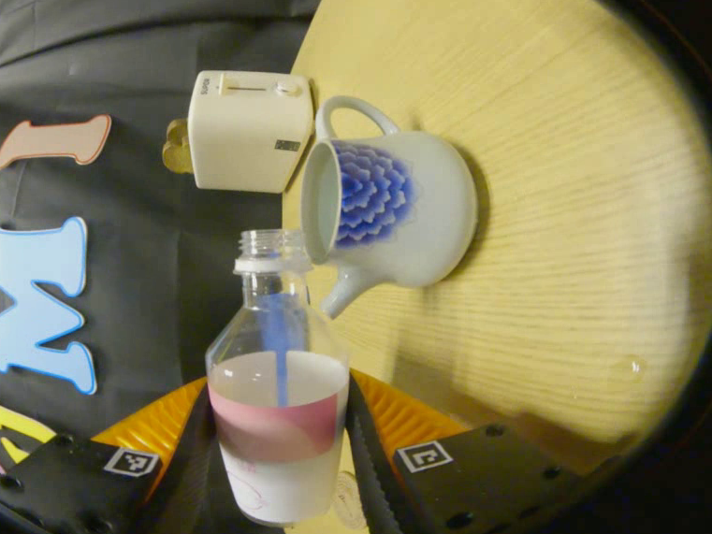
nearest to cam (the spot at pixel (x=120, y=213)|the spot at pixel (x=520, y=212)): the spot at pixel (x=520, y=212)
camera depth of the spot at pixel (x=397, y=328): 21.7 cm
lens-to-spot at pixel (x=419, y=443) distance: 8.3 cm
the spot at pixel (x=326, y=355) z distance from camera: 11.0 cm
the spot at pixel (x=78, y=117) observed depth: 36.4 cm
